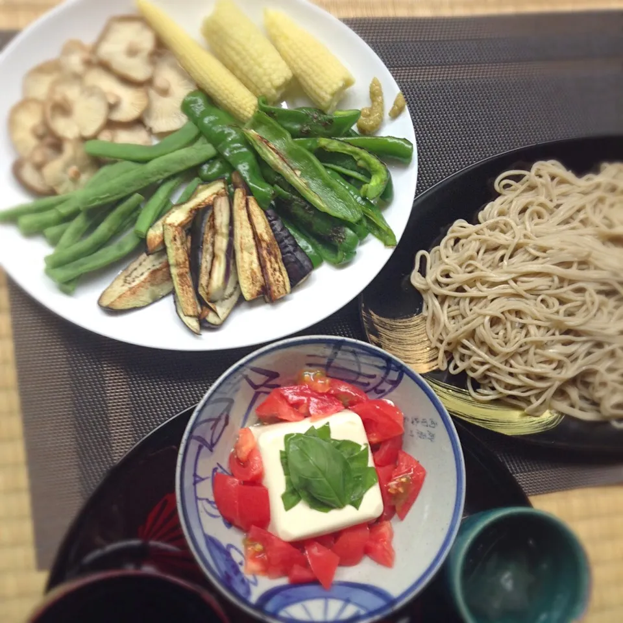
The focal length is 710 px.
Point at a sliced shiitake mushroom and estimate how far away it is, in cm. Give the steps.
Position in the image: (167, 95)
Opposite edges: (162, 132), (172, 54)
Size in the image = sqrt((172 - 162)^2 + (132 - 54)^2) = 79 px
Real size ≈ 4.6 cm
Distance = focal length * real size / size in the image = 710 * 4.6 / 79 = 41.3 cm
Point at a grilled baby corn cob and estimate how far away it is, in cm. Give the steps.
Position in the image: (308, 60)
Opposite edges: (265, 10), (341, 98)
Size in the image = sqrt((341 - 265)^2 + (98 - 10)^2) = 116 px
Real size ≈ 6.9 cm
Distance = focal length * real size / size in the image = 710 * 6.9 / 116 = 42.2 cm
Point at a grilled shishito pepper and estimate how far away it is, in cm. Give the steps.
Position in the image: (300, 168)
Opposite edges: (249, 121), (355, 221)
Size in the image = sqrt((355 - 249)^2 + (221 - 121)^2) = 146 px
Real size ≈ 8.6 cm
Distance = focal length * real size / size in the image = 710 * 8.6 / 146 = 41.8 cm
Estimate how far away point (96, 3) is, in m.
0.404
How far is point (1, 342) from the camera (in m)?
0.408
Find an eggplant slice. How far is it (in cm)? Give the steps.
Position in the image: (245, 250)
Opposite edges: (232, 176), (253, 299)
Size in the image = sqrt((253 - 232)^2 + (299 - 176)^2) = 125 px
Real size ≈ 7.2 cm
Distance = focal length * real size / size in the image = 710 * 7.2 / 125 = 40.9 cm
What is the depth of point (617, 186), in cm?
42.8
